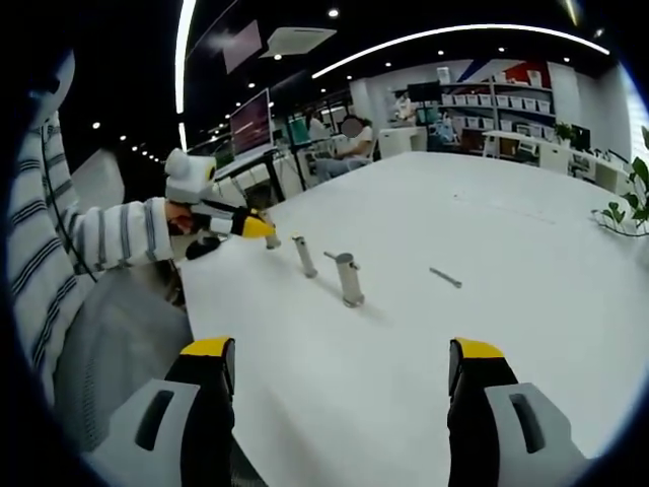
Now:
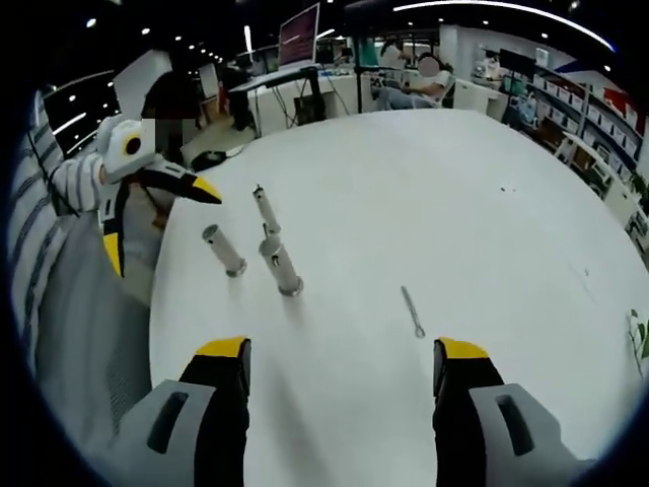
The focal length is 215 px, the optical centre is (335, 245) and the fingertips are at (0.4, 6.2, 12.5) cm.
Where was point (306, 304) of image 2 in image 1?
[375, 306]
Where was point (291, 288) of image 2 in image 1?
[356, 298]
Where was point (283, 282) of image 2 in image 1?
[349, 293]
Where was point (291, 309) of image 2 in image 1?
[365, 313]
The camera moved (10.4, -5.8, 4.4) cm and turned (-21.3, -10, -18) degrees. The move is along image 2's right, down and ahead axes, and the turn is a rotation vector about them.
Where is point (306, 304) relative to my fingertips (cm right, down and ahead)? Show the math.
In image 1: (375, 306)
Lens distortion: small
Corrected for the turn = (375, 306) rotated by (21.3, 10, 18) degrees = (404, 242)
Shift in x = 404 - 306 = 98 px
Pixels from centre = 404 - 335 = 69 px
Depth = (focal length × move right - pixels from centre × move ahead) / shift = (215 × 10.4 - 69 × 4.4) / 98 = (2236 - 303.6) / 98 = 1932.4 / 98 = 19.7 cm
Right of the camera ≈ -2.7 cm
Down from the camera ≈ 5.6 cm
From the fingertips = (right, down, depth) - fingertips = (-2.7, 5.6, 19.7) - (0.4, 6.2, 12.5) = (-3.1, -0.6, 7.2) cm
Would the fingertips close on that exact spot? no
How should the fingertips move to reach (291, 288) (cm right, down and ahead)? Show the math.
In image 1: (356, 298)
Lens distortion: small
Corrected for the turn = (356, 298) rotated by (21.3, 10, 18) degrees = (389, 228)
Shift in x = 389 - 291 = 98 px
Pixels from centre = 389 - 335 = 54 px
Depth = (focal length × move right - pixels from centre × move ahead) / shift = (215 × 10.4 - 54 × 4.4) / 98 = (2236 - 237.6) / 98 = 1998.4 / 98 = 20.4 cm
Right of the camera ≈ -4.3 cm
Down from the camera ≈ 4.2 cm
From the fingertips = (right, down, depth) - fingertips = (-4.3, 4.2, 20.4) - (0.4, 6.2, 12.5) = (-4.7, -2.0, 7.9) cm
Would the fingertips close on that exact spot? no
